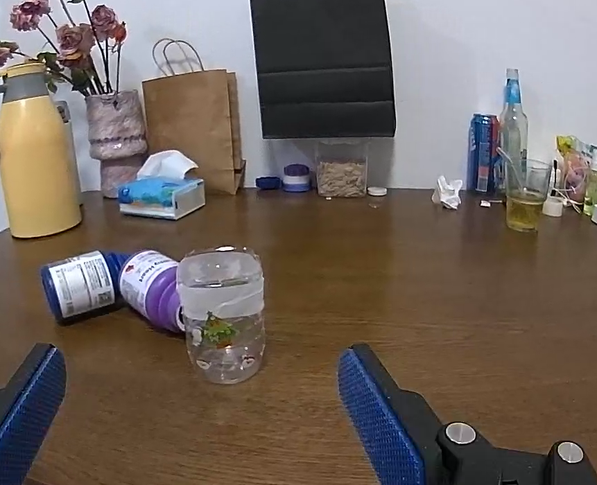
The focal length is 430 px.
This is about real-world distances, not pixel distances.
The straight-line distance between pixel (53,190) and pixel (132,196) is 14 centimeters.
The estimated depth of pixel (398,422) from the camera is 9 centimeters.
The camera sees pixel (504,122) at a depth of 79 centimeters.
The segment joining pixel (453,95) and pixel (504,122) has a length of 12 centimeters.
